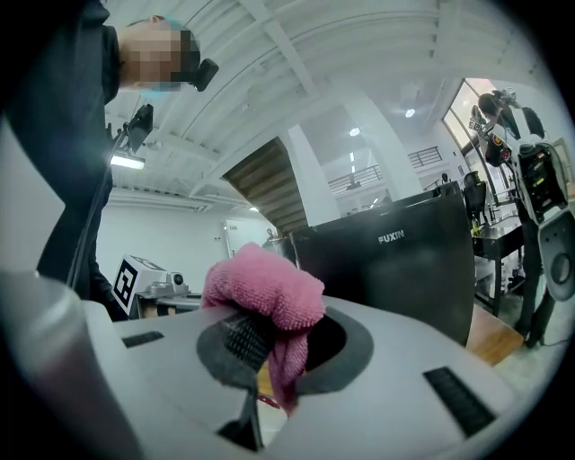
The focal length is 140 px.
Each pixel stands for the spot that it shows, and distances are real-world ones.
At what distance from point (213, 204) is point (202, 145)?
5.052 feet

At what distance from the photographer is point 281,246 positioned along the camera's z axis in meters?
2.622

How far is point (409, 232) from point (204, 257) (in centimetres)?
357.9

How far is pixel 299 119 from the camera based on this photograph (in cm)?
146.0

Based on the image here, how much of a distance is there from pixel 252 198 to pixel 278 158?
1059 mm

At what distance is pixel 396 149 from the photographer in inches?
33.08

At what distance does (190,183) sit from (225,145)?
1216 mm

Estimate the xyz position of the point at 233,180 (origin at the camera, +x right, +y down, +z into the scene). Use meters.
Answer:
(-1.026, -0.928, 2.490)

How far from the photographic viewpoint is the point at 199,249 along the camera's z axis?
9.531ft

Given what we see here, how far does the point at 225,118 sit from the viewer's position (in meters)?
1.392

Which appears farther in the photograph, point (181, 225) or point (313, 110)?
point (181, 225)

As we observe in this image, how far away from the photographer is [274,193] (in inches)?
108.12

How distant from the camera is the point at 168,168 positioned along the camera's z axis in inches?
70.52

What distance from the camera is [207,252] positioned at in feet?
10.056

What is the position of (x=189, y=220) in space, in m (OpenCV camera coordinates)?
(-2.276, -0.161, 2.819)

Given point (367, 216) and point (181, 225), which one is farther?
point (181, 225)
